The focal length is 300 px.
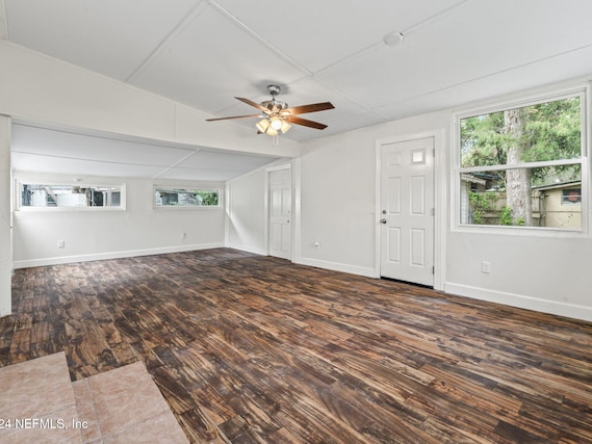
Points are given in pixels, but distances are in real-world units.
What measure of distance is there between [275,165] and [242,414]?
5.63 meters

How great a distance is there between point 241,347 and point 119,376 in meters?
0.87

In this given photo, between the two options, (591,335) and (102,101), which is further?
(102,101)

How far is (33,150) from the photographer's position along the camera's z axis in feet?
15.8

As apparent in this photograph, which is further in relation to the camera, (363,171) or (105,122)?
(363,171)

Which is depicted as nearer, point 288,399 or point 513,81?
point 288,399

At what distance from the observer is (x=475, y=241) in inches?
144

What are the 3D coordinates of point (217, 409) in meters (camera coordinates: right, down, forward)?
(-0.43, 1.03, 1.65)

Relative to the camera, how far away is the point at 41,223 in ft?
19.4

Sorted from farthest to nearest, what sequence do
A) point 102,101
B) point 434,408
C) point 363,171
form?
1. point 363,171
2. point 102,101
3. point 434,408

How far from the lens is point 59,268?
565cm

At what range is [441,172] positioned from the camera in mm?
3937

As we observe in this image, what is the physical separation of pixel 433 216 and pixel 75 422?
13.4 ft

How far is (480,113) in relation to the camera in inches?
144

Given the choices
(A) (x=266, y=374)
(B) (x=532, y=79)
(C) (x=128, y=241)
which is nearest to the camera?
(A) (x=266, y=374)

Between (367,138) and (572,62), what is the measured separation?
8.42 feet

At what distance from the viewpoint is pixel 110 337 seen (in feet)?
8.55

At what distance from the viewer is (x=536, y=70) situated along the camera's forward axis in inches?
111

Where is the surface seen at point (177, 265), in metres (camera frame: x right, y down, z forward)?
(-2.31, 0.85, 5.87)

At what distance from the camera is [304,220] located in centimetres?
592

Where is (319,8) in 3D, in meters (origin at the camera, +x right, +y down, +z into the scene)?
(0.19, -1.66, 2.29)

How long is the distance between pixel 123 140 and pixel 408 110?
4223 mm

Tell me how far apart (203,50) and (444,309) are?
376cm
